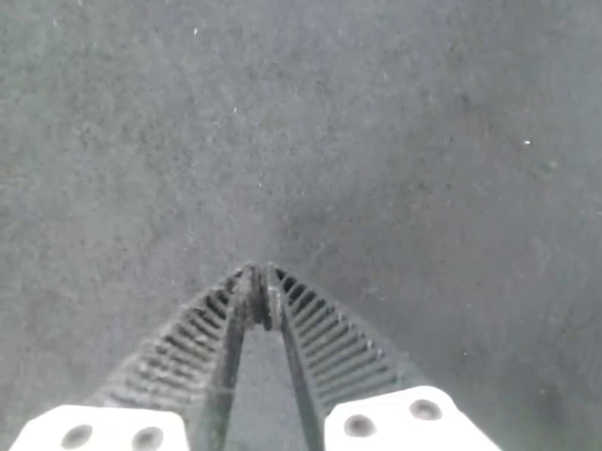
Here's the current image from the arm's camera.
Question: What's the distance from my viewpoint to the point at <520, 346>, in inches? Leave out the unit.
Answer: 6.3

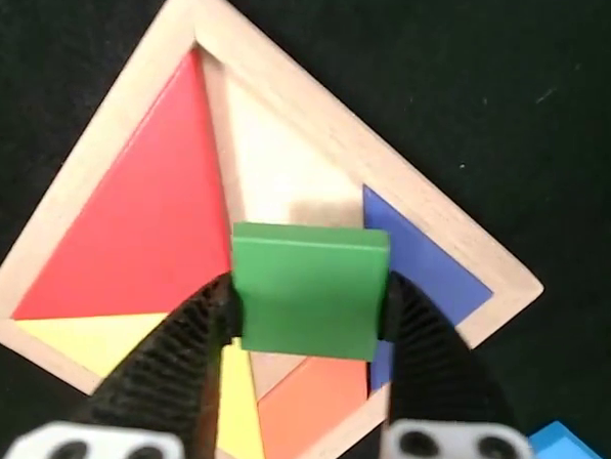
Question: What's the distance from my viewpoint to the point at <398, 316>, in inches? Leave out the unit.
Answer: 4.2

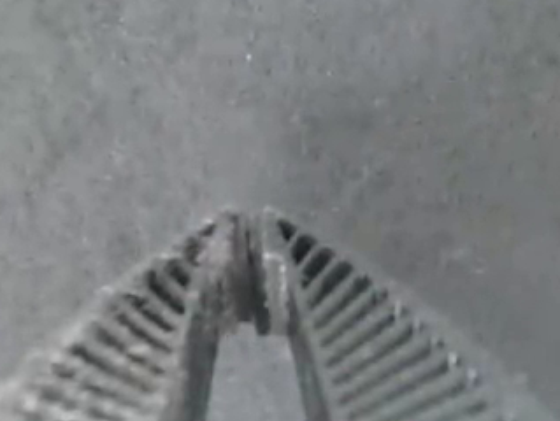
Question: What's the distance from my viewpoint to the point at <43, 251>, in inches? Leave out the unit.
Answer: 6.1

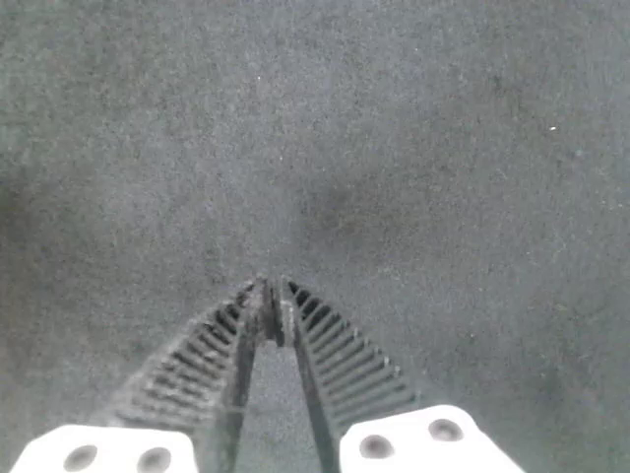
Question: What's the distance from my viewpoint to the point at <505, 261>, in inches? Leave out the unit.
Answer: 6.6

